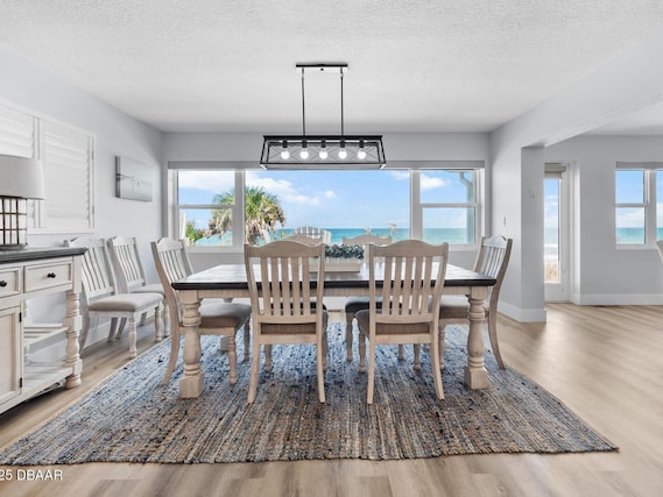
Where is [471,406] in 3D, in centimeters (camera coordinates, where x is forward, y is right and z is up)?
(240, 81, -92)

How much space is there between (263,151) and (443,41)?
1.61m

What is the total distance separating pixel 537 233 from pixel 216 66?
3767 millimetres

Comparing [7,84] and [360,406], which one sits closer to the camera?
[360,406]

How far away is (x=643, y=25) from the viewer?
8.46ft

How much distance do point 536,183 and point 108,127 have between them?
464cm

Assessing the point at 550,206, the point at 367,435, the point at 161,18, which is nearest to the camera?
the point at 367,435

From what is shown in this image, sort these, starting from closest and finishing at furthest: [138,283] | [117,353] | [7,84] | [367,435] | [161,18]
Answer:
[367,435] → [161,18] → [7,84] → [117,353] → [138,283]

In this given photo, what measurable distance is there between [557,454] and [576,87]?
123 inches

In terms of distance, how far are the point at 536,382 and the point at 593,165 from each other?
4223 millimetres

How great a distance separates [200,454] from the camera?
1929 mm

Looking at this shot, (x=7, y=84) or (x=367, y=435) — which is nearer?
(x=367, y=435)

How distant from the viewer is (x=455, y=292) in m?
2.67

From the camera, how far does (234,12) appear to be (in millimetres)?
2477

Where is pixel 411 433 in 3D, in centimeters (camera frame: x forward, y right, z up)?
(209, 41, -93)

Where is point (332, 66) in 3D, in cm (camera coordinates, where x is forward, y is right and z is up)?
(326, 1, 142)

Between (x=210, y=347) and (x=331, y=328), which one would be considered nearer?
(x=210, y=347)

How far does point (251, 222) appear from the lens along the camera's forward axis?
668 centimetres

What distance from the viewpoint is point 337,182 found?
18.4m

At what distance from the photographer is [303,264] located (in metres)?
2.37

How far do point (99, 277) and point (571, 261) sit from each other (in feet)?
19.4

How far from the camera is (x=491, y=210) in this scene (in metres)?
5.55

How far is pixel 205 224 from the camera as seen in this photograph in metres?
5.78
